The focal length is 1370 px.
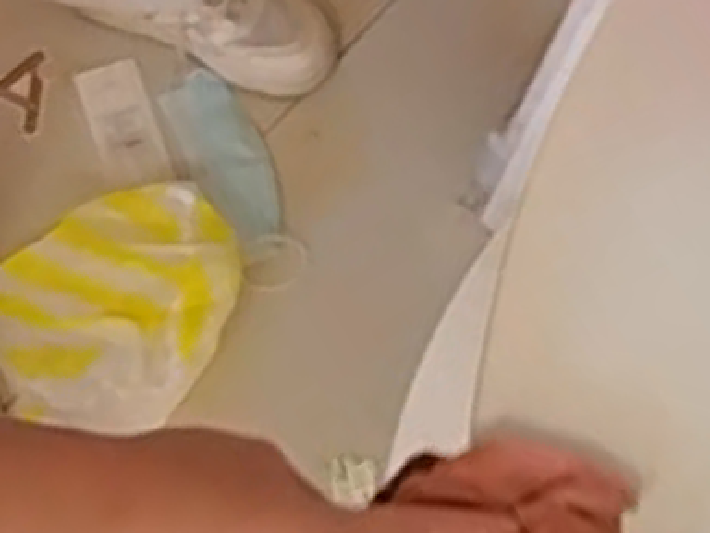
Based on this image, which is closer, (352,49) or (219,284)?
(219,284)

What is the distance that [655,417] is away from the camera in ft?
1.652

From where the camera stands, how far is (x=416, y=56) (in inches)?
46.83

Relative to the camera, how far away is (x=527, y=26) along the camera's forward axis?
116.8cm

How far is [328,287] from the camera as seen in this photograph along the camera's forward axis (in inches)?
45.63

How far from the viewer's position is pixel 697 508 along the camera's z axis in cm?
48.9

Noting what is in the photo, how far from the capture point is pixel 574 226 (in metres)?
0.531

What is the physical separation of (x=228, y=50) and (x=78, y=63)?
0.477 feet

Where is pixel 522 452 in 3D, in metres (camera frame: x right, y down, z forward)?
(0.057, 0.063, 0.482)

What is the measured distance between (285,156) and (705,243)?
2.017 feet

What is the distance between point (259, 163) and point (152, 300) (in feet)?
0.542

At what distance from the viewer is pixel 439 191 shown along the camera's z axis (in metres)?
1.157

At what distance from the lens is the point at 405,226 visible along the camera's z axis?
1.159m

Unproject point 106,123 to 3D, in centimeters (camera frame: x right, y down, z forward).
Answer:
(-21.1, -12.1, 114.4)

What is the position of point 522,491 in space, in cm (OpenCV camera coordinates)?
(5.6, 7.6, 47.7)

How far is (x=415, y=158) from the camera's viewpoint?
1168 millimetres

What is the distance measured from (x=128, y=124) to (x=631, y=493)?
0.748m

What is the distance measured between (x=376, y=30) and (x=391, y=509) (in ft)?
2.619

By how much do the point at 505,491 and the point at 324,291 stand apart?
69.1 cm
